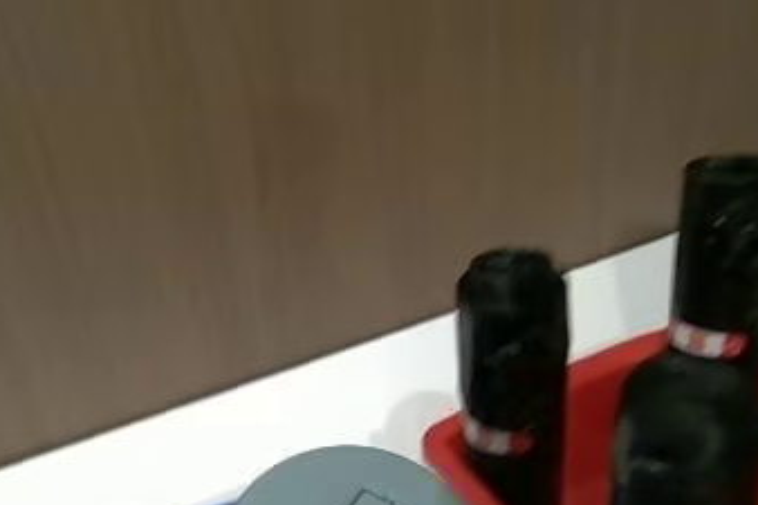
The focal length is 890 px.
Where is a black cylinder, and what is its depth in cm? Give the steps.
Position in the image: (512, 290)
Edges: (465, 404), (564, 404)
Apparent size = 564 - 465 = 99 px
Physical size ≈ 3.8 cm
Depth = focal length * physical size / apparent size = 890 * 3.8 / 99 = 34.2 cm
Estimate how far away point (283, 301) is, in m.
0.54
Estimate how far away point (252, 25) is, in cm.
44.7
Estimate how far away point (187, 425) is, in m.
0.53
